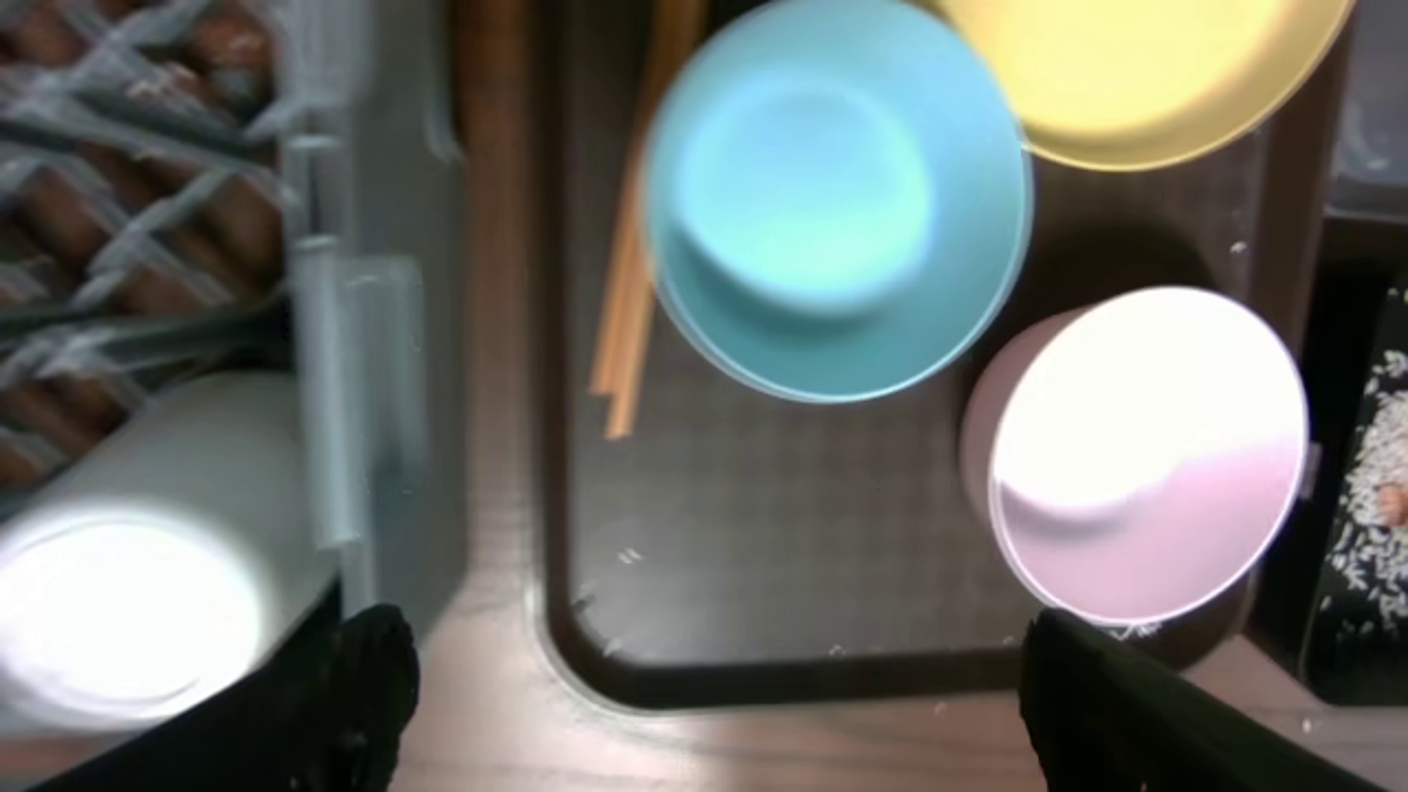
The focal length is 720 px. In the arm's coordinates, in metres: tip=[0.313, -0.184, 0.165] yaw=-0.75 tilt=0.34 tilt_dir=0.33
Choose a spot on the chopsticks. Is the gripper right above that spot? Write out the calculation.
Chopsticks: pixel (628, 287)
Going straight down, the gripper lands at: (629, 420)
Offset right in the image: about 0.000 m
Offset up in the image: about 0.047 m
Image right, in the arm's axes = (cos(yaw), sin(yaw)) = (cos(-0.75), sin(-0.75)) = (0.732, -0.682)
Image up, in the arm's axes = (-sin(yaw), cos(yaw)) = (0.682, 0.732)
Move = offset right * image right + offset up * image up = 0.000 * (0.732, -0.682) + 0.047 * (0.682, 0.732) = (0.032, 0.034) m
Target = tip + move = (0.313, -0.184) + (0.032, 0.034) = (0.345, -0.150) m
Length of the move = sqrt(0.032^2 + 0.034^2) = 0.047 m
Lined up (within 0.02 m)? 0.047 >= 0.02, so no
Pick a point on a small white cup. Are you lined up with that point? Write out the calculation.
Small white cup: pixel (111, 617)
Going straight down, the gripper lands at: (629, 420)
Offset right in the image: about -0.117 m
Offset up in the image: about -0.024 m
Image right, in the arm's axes = (cos(yaw), sin(yaw)) = (cos(-0.75), sin(-0.75)) = (0.732, -0.682)
Image up, in the arm's axes = (-sin(yaw), cos(yaw)) = (0.682, 0.732)
Move = offset right * image right + offset up * image up = -0.117 * (0.732, -0.682) + (-0.024) * (0.682, 0.732) = (-0.102, 0.062) m
Target = tip + move = (0.313, -0.184) + (-0.102, 0.062) = (0.211, -0.122) m
Length of the move = sqrt((-0.102)^2 + 0.062^2) = 0.119 m
Lined up (within 0.02 m)? 0.119 >= 0.02, so no
